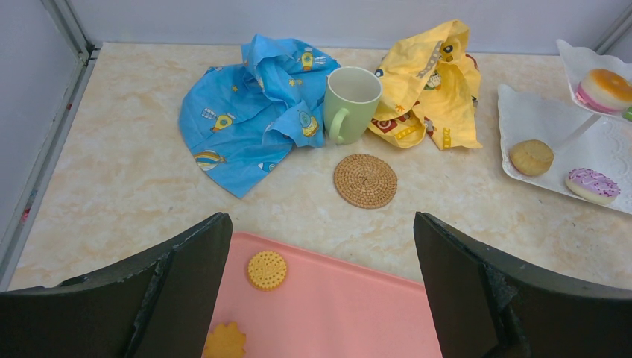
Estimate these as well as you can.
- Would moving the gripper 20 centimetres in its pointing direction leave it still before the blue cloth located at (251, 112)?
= yes
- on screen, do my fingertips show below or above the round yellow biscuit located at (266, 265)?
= above
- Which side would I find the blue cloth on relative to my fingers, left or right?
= left
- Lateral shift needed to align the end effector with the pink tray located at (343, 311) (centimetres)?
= right 2.6
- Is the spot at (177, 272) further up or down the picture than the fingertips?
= down
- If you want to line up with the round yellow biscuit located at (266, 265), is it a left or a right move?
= left
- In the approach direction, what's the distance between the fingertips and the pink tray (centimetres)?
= 4.4
